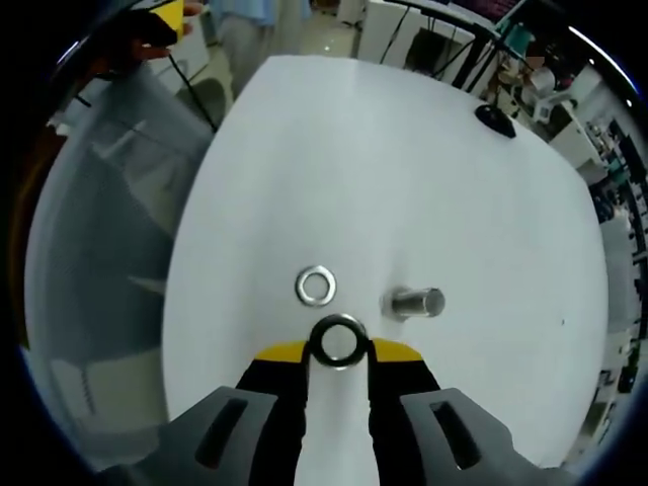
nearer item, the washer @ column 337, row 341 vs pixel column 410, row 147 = the washer @ column 337, row 341
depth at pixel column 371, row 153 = 22.5 cm
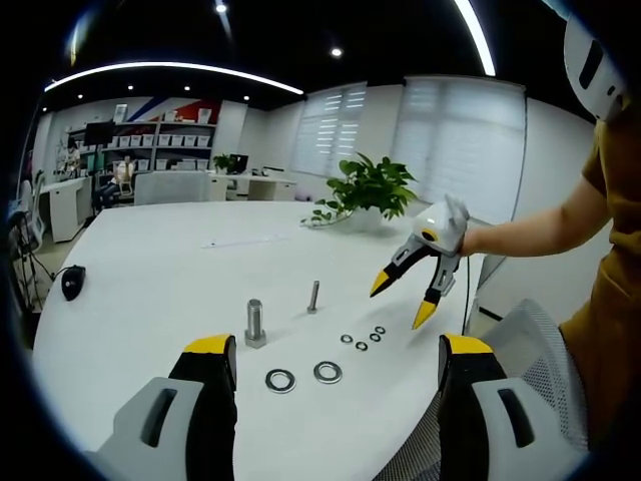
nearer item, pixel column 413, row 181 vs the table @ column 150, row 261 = the table @ column 150, row 261
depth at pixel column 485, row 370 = 6.1 cm
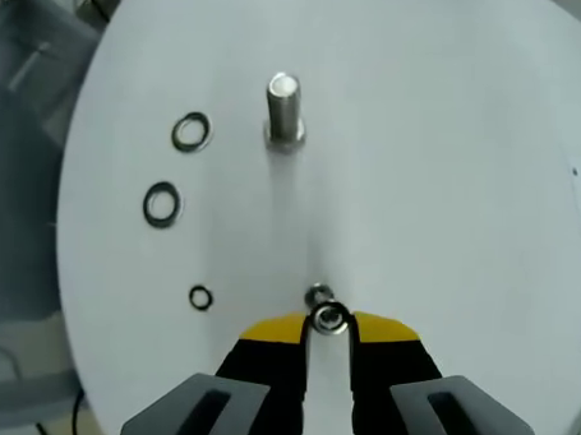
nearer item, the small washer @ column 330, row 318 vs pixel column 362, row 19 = the small washer @ column 330, row 318
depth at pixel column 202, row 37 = 21.2 cm
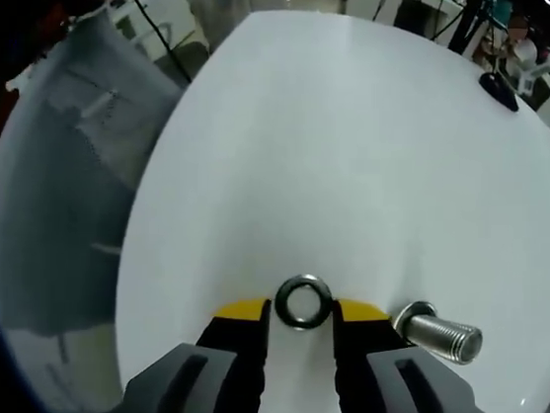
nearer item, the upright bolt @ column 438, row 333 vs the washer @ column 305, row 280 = the upright bolt
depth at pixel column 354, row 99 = 16.2 cm
